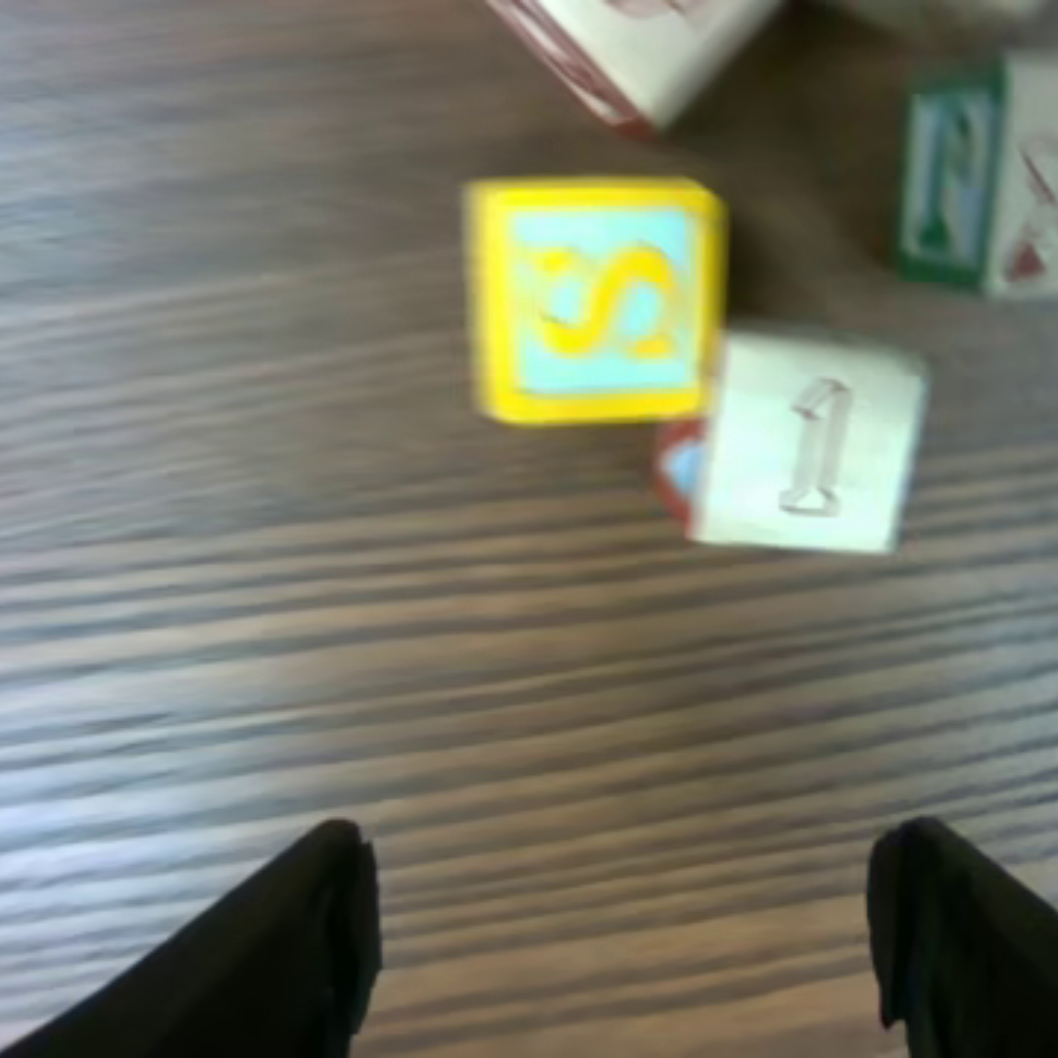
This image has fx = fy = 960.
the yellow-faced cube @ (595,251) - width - 3 cm
